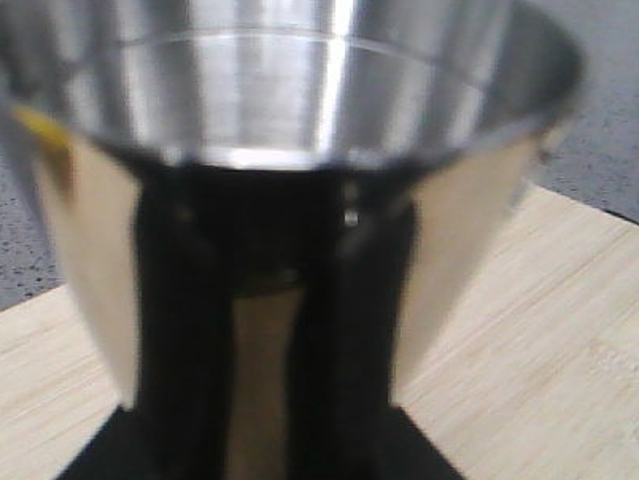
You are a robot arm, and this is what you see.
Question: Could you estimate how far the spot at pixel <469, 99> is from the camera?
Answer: About 10.9 centimeters

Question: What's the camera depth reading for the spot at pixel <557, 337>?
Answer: About 22.4 centimeters

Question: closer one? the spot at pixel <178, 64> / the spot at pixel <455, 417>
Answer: The spot at pixel <178, 64>

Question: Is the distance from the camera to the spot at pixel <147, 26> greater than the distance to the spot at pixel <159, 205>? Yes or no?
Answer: Yes

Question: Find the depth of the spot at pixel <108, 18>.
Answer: About 10.1 centimeters

